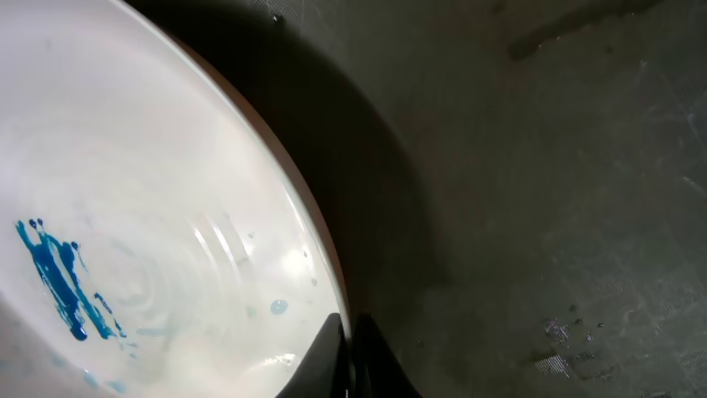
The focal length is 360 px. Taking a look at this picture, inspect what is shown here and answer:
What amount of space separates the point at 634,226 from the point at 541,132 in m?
0.03

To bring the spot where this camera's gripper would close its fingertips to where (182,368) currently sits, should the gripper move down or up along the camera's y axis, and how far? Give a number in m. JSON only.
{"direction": "down", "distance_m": 0.028}

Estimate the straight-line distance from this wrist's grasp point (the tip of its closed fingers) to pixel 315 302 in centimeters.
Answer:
1.3

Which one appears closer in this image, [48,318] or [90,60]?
[90,60]

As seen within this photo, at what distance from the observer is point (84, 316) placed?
13.5cm

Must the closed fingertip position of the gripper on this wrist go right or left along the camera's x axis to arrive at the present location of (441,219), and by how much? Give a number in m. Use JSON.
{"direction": "right", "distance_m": 0.025}

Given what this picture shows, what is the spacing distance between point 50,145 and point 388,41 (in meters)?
0.10

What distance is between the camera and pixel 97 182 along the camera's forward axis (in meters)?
0.11

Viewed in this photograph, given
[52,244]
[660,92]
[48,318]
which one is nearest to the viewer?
[660,92]

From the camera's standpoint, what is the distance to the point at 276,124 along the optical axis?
0.10 m

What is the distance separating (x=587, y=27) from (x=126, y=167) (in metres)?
0.12

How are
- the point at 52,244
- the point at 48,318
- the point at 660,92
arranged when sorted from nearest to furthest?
the point at 660,92
the point at 52,244
the point at 48,318

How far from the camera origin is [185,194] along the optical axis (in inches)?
3.88

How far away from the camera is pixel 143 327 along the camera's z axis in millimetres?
126

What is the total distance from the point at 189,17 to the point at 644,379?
0.529 feet

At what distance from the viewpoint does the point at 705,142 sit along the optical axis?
7.8 centimetres

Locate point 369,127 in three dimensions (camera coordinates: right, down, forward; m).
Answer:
(0.005, -0.018, 0.093)

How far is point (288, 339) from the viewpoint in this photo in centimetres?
11.0

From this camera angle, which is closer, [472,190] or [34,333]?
[472,190]

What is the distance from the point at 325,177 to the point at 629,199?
76mm

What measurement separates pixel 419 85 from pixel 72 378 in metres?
0.18

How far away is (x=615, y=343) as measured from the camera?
3.94 inches

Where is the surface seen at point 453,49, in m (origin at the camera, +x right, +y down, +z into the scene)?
(0.024, -0.034, 0.082)

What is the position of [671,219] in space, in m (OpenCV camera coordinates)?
(0.077, 0.005, 0.085)

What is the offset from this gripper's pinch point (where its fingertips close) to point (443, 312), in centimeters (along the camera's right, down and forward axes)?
(2.9, 0.0, 1.4)

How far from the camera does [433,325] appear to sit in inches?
4.39

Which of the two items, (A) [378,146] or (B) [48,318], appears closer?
(A) [378,146]
